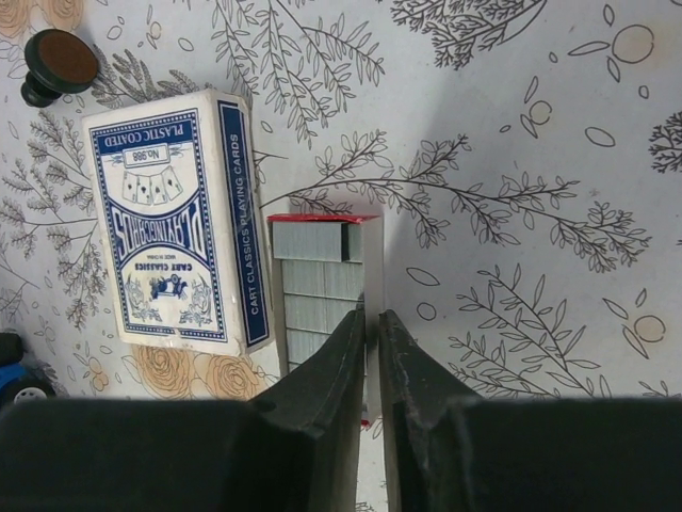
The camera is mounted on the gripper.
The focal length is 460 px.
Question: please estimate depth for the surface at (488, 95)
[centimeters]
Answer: 12.6 cm.

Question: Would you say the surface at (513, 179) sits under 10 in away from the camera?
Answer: Yes.

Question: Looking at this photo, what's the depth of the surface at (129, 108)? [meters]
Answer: 0.168 m.

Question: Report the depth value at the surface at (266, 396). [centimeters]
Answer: 8.2 cm.

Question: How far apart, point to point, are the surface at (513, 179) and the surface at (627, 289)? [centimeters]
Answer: 4.2 cm.

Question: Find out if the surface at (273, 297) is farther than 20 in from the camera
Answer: No.

